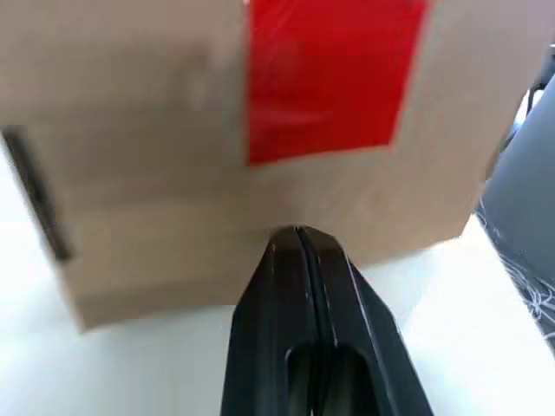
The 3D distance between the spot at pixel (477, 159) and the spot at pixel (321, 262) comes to 67 mm.
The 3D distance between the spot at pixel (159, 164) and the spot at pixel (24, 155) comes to 24 mm.
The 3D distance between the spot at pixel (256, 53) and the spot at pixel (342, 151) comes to 31 mm.
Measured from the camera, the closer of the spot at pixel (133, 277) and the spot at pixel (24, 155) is the spot at pixel (24, 155).
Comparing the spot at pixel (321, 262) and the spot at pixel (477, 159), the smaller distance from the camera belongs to the spot at pixel (321, 262).
